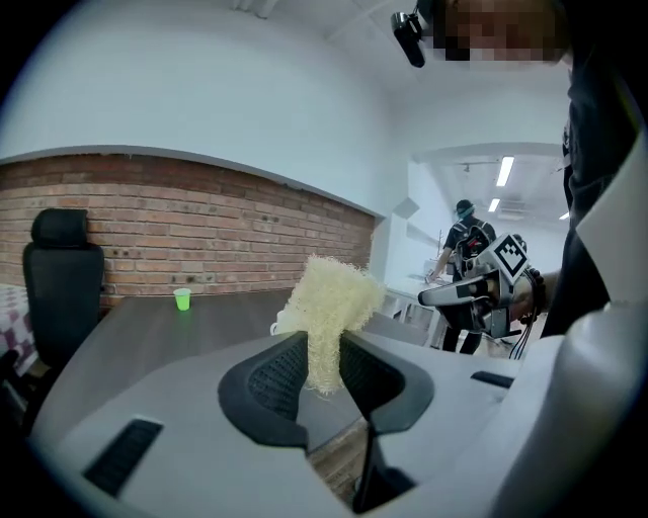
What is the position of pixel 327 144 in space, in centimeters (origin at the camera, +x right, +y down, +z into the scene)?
(2.5, -81.0, 92.7)

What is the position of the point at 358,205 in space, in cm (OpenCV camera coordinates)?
(29.6, -45.4, 124.1)

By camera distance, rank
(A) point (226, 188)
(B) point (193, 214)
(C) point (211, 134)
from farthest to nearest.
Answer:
(A) point (226, 188) → (B) point (193, 214) → (C) point (211, 134)

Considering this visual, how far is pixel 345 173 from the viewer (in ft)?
3.50

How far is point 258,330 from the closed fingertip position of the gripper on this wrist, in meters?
0.53

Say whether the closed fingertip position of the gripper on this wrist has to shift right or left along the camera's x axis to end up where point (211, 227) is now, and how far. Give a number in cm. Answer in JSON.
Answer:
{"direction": "left", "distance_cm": 60.3}

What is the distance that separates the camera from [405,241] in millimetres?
1757

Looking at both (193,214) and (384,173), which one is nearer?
(193,214)

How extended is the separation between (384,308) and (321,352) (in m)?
1.61

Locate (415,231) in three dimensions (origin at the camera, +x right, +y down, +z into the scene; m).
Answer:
(1.570, -0.484, 2.377)

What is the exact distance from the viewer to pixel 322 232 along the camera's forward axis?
118.0 cm

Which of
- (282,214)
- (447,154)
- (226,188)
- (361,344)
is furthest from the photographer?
(447,154)

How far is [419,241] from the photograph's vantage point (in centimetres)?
256.3

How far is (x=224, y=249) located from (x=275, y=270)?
34.4 centimetres

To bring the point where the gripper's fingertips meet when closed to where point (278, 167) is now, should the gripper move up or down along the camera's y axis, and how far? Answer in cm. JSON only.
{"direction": "up", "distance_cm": 55.7}

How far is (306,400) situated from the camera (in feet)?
0.90

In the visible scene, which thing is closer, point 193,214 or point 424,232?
point 193,214

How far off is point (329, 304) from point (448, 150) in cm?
200.0

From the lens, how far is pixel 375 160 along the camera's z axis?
4.236 feet

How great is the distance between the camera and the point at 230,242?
2.525 feet

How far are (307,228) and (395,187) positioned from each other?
42.50 inches

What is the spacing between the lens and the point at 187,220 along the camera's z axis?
612 millimetres

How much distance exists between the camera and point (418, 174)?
1.50 metres

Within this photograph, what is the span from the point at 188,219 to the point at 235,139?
1.515 ft

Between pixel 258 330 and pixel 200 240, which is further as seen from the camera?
pixel 200 240

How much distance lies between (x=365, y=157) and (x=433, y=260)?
7.331 feet

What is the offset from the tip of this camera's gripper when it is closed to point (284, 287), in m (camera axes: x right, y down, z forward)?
(-0.282, 0.143, 0.914)
